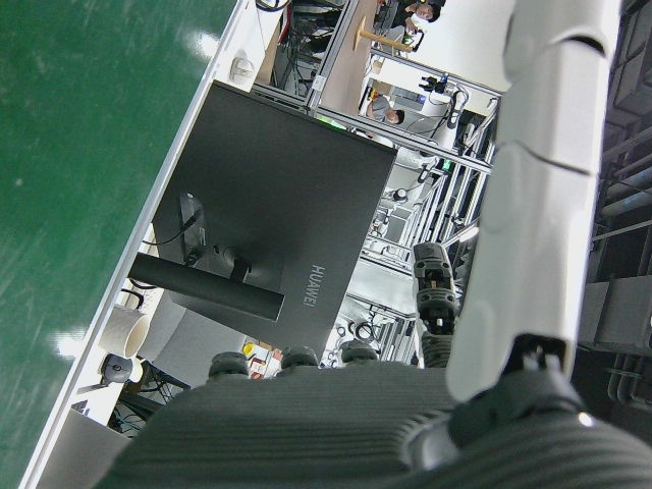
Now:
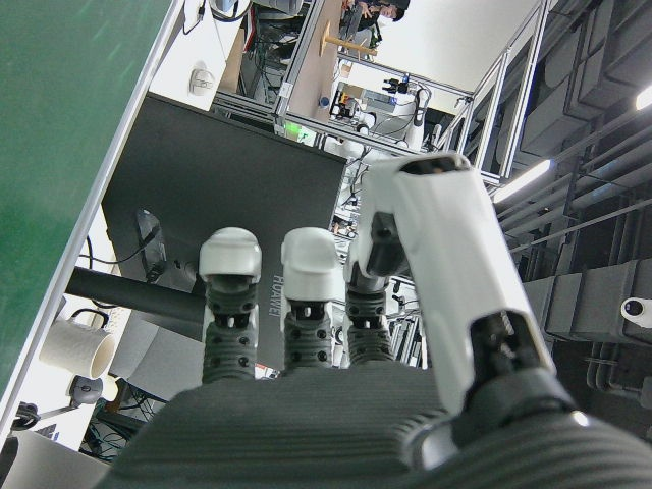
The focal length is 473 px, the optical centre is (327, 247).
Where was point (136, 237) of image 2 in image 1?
[177, 221]
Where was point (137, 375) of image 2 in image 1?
[161, 358]
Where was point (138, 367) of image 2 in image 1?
[162, 350]
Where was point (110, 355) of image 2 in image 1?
[142, 336]
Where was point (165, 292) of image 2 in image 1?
[202, 276]
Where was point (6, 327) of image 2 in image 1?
[84, 294]
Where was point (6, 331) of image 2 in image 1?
[84, 298]
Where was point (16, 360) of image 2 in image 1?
[89, 327]
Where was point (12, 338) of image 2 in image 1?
[88, 306]
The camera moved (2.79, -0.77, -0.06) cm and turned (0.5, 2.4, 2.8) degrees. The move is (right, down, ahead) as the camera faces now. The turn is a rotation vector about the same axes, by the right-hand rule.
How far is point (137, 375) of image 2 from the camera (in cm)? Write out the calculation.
Same point in image 1: (161, 358)
Lens distortion: small
Without the rotation = (161, 358) rotated by (-0.5, -2.4, -2.8) degrees = (144, 373)
Shift in x = 144 − 137 = 7 px, too small to triangulate
Depth ≈ 164.5 cm
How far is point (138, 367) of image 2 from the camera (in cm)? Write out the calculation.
Same point in image 1: (162, 350)
Lens distortion: small
Without the rotation = (162, 350) rotated by (-0.5, -2.4, -2.8) degrees = (145, 365)
Shift in x = 145 − 138 = 7 px, too small to triangulate
Depth ≈ 166.4 cm
